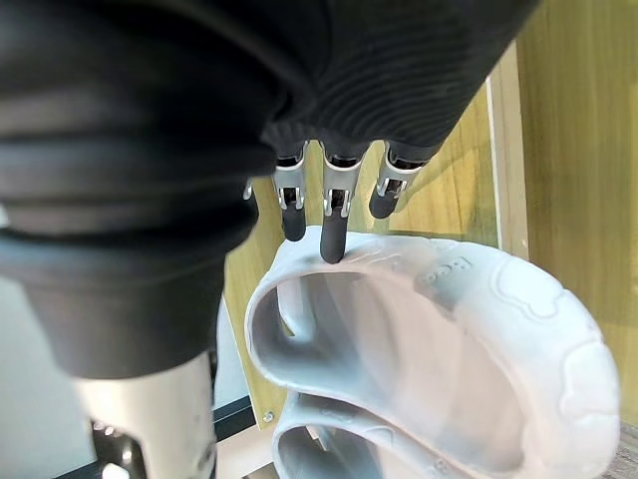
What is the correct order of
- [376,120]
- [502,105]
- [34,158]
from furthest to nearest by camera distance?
[502,105]
[376,120]
[34,158]

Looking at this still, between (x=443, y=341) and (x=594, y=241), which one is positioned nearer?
(x=443, y=341)

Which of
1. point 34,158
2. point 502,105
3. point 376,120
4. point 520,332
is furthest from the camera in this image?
point 502,105

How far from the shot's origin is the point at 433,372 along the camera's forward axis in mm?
133

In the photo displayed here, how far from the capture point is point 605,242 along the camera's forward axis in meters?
0.161

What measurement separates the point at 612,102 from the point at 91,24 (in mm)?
196

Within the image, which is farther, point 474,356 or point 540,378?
point 474,356

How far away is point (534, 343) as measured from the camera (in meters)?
0.090

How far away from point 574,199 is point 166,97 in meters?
0.206

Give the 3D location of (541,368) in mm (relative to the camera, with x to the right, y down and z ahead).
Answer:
(69, 35, 88)

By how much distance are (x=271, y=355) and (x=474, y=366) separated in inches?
3.90

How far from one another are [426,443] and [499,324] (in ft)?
0.228

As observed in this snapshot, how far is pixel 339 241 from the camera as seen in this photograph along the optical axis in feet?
0.402

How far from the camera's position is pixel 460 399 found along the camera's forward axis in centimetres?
12.4

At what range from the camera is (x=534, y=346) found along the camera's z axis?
90mm

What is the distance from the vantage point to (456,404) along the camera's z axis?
4.94 inches

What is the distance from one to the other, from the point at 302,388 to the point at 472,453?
0.079 m

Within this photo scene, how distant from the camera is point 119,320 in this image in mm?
46

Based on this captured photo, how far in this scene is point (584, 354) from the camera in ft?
0.278

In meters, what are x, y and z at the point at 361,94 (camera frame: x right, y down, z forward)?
(0.010, -0.031, 0.060)

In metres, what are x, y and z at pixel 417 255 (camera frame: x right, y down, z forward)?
(0.043, 0.002, 0.121)

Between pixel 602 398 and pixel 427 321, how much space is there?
0.058 meters

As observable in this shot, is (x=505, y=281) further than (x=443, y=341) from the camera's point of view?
No
